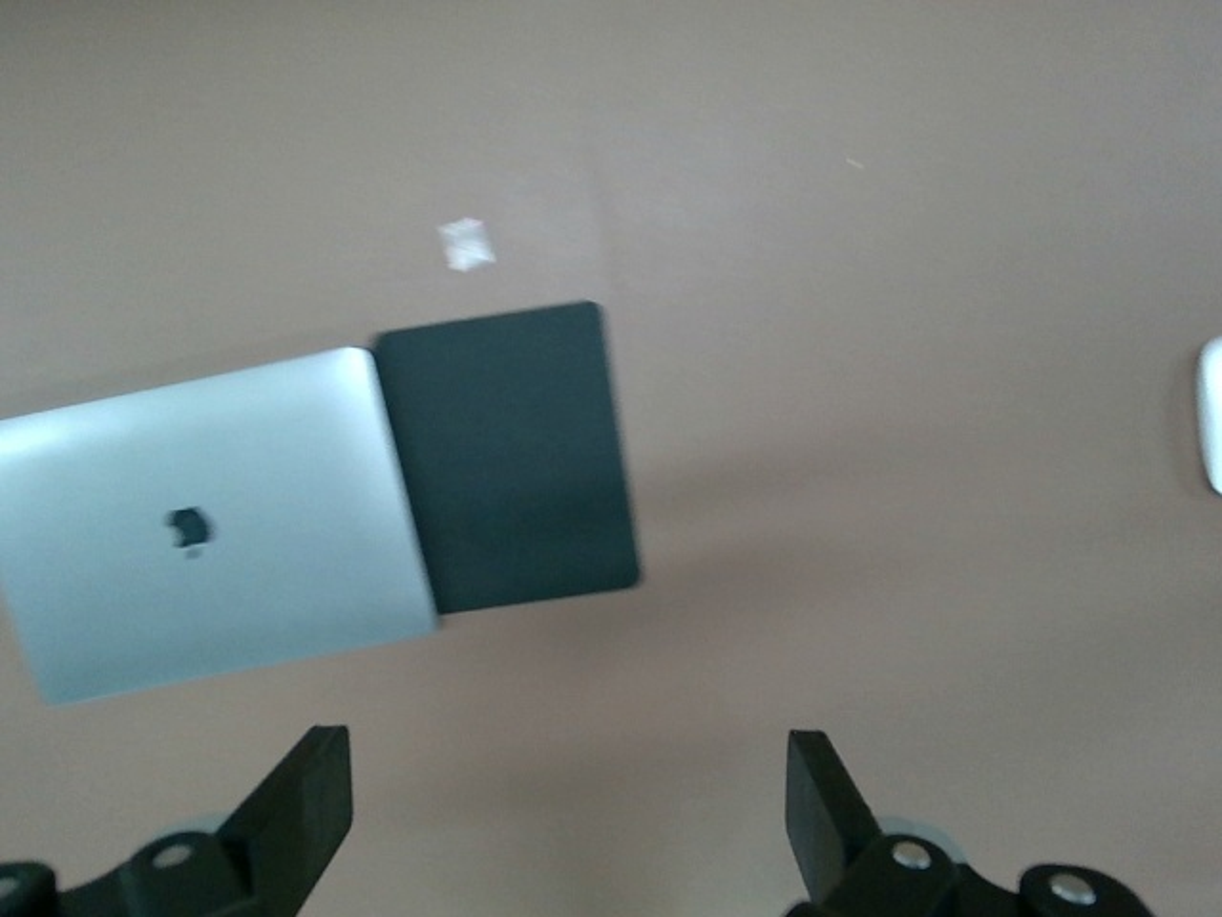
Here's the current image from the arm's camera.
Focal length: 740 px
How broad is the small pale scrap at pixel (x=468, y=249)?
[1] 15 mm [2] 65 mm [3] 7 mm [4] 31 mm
4
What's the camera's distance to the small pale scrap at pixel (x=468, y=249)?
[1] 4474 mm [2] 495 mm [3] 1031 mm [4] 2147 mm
2
